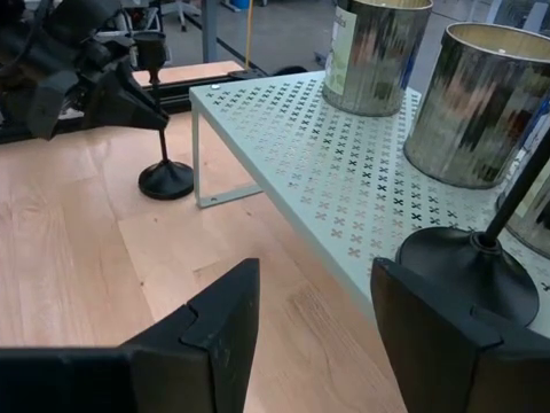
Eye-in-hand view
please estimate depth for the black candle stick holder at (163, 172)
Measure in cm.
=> 43.7 cm
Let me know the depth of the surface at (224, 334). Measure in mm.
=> 67 mm
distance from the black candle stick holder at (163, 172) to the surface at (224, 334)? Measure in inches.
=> 15.5 in
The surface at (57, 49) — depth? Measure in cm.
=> 33.0 cm
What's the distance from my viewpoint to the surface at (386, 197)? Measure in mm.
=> 238 mm
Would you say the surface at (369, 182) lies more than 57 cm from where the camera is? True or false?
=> False
